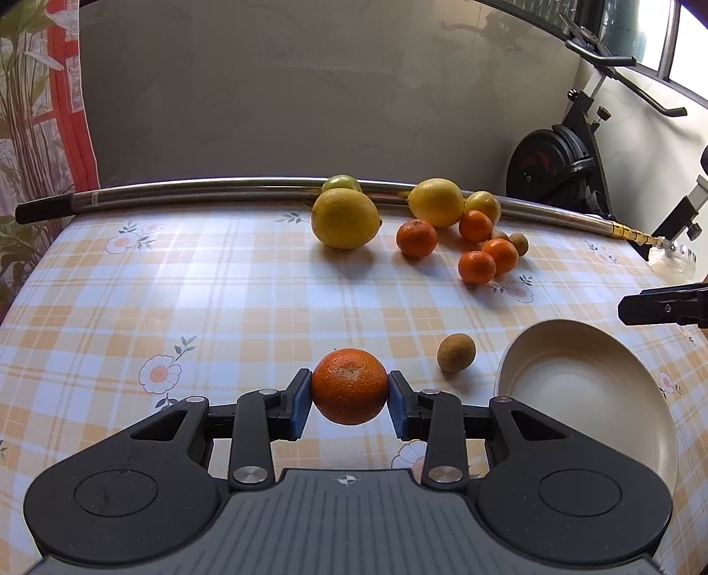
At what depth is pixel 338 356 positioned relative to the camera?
5.70 inches

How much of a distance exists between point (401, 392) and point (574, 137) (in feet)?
4.255

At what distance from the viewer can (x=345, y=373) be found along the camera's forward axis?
13.6cm

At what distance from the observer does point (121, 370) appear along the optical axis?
186mm

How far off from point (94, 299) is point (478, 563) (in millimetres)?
307

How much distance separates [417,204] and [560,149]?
107.3 cm

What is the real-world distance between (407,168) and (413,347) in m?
1.316

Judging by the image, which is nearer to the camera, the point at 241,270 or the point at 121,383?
the point at 121,383

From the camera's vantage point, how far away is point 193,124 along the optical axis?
1095 mm

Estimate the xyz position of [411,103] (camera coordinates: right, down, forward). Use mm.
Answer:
(261, -794, 1162)

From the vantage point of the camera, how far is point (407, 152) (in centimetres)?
132.3

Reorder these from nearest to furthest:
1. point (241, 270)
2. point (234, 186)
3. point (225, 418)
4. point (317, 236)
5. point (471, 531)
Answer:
1. point (471, 531)
2. point (225, 418)
3. point (241, 270)
4. point (317, 236)
5. point (234, 186)

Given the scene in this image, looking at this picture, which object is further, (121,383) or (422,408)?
(121,383)

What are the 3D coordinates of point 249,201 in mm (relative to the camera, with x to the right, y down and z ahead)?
(-112, -111, 357)

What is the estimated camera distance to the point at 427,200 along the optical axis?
33.6 cm

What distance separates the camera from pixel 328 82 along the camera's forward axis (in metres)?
1.070

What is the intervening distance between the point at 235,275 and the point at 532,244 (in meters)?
0.352

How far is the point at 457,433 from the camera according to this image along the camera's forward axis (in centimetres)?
7.7

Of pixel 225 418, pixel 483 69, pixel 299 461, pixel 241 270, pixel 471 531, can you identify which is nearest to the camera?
pixel 471 531

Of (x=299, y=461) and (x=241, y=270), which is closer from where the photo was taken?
(x=299, y=461)

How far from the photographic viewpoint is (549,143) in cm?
103.0

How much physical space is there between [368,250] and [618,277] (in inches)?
14.67

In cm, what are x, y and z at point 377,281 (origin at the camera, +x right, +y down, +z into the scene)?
(2.6, -1.5, 28.4)
